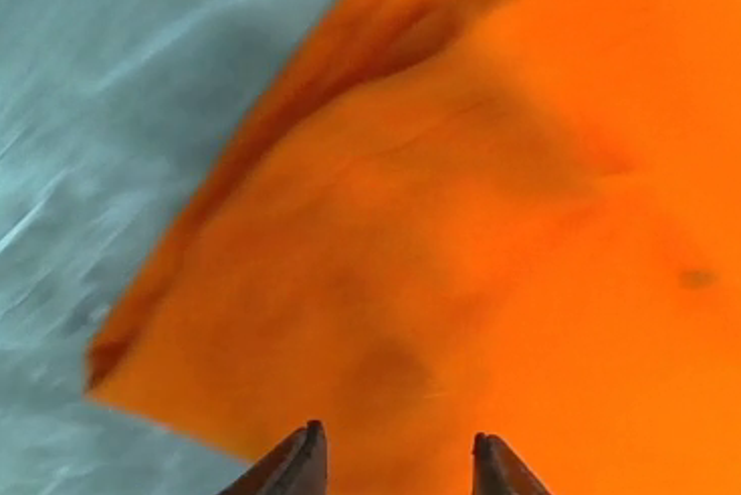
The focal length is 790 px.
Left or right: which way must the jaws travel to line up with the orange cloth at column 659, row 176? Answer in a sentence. Horizontally, the orange cloth at column 659, row 176 is offset from the gripper to the right.
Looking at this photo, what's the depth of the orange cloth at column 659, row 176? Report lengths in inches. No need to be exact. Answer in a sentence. The distance from the camera to the orange cloth at column 659, row 176 is 7 inches.
